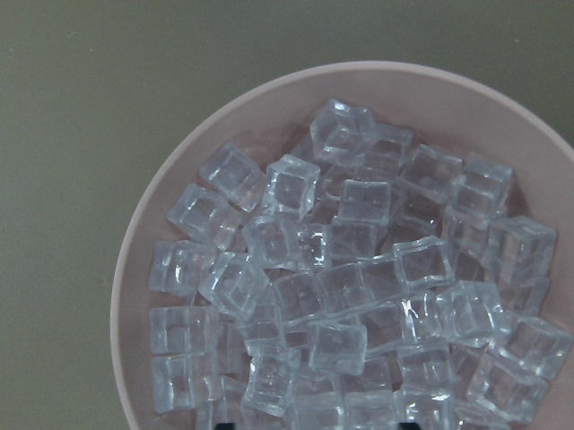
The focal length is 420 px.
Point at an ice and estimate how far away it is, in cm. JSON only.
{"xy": [230, 170], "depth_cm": 18.8}
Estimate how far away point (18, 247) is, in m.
0.270
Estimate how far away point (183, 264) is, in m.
0.192
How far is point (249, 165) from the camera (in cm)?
19.0
